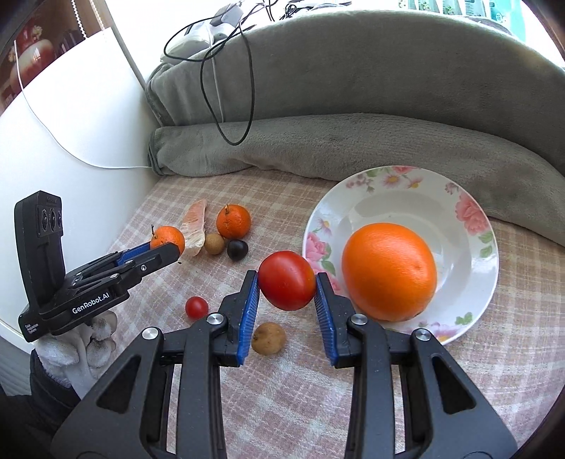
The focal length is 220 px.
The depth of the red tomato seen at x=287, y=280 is 11 centimetres.
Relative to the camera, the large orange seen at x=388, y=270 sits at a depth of 12 centimetres.
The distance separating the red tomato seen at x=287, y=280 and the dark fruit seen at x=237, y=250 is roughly 13 centimetres.
